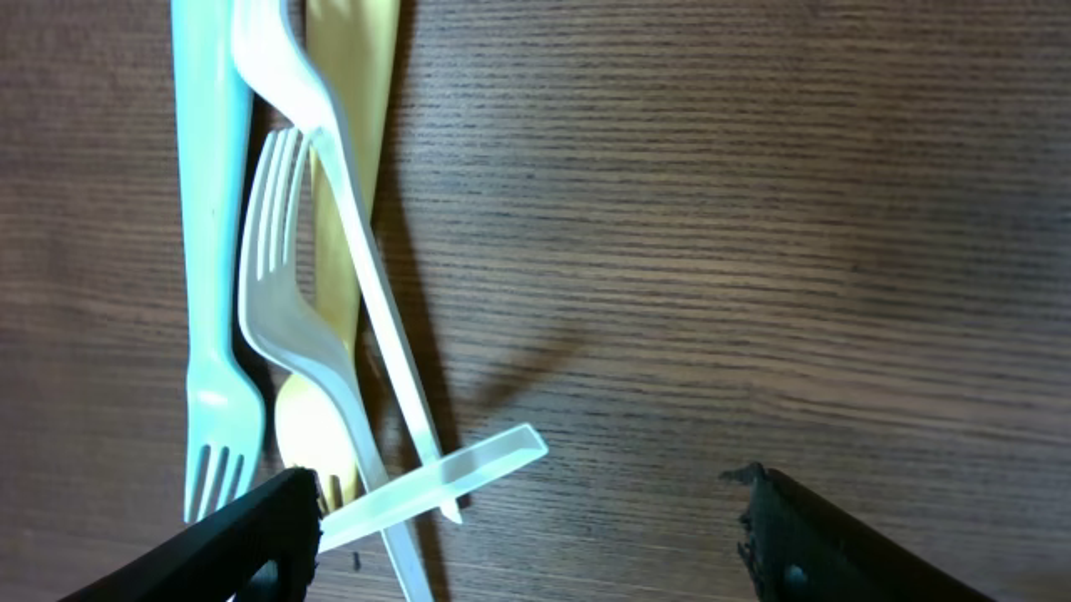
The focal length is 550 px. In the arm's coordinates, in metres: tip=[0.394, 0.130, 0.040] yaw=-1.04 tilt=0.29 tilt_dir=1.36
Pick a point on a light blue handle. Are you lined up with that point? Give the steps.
Light blue handle: pixel (213, 97)
Going straight down, the gripper lands at: (573, 383)
Gap right in the picture ≈ -0.088 m
Gap up in the picture ≈ 0.070 m
Picture right, in the arm's axes = (cos(yaw), sin(yaw)) = (cos(-1.04), sin(-1.04)) = (0.506, -0.862)
Picture up, in the arm's axes = (-sin(yaw), cos(yaw)) = (0.862, 0.506)
Move = gap right × picture right + gap up × picture up = -0.088 × (0.506, -0.862) + 0.070 × (0.862, 0.506) = (0.016, 0.111) m
Goal = tip + move = (0.394, 0.130) + (0.016, 0.111) = (0.410, 0.241) m
Distance to move = √(0.016² + 0.111²) = 0.112 m
Lined up (within 0.02 m)? 0.112 ≥ 0.02, so no
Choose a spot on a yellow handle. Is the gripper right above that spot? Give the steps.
Yellow handle: pixel (352, 25)
Going straight down, the gripper lands at: (573, 383)
Gap right in the picture ≈ -0.051 m
Gap up in the picture ≈ 0.085 m
Picture right, in the arm's axes = (cos(yaw), sin(yaw)) = (cos(-1.04), sin(-1.04)) = (0.506, -0.862)
Picture up, in the arm's axes = (-sin(yaw), cos(yaw)) = (0.862, 0.506)
Move = gap right × picture right + gap up × picture up = -0.051 × (0.506, -0.862) + 0.085 × (0.862, 0.506) = (0.047, 0.087) m
Goal = tip + move = (0.394, 0.130) + (0.047, 0.087) = (0.441, 0.217) m
Distance to move = √(0.047² + 0.087²) = 0.099 m
Lined up (within 0.02 m)? 0.099 ≥ 0.02, so no
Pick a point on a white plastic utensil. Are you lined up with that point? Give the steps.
White plastic utensil: pixel (452, 477)
Going straight down, the gripper lands at: (573, 383)
Gap right in the picture ≈ -0.024 m
Gap up in the picture ≈ -0.015 m
Picture right, in the arm's axes = (cos(yaw), sin(yaw)) = (cos(-1.04), sin(-1.04)) = (0.506, -0.862)
Picture up, in the arm's axes = (-sin(yaw), cos(yaw)) = (0.862, 0.506)
Move = gap right × picture right + gap up × picture up = -0.024 × (0.506, -0.862) + (-0.015) × (0.862, 0.506) = (-0.025, 0.013) m
Goal = tip + move = (0.394, 0.130) + (-0.025, 0.013) = (0.369, 0.143) m
Distance to move = √((-0.025)² + 0.013²) = 0.028 m
Lined up (within 0.02 m)? 0.028 ≥ 0.02, so no
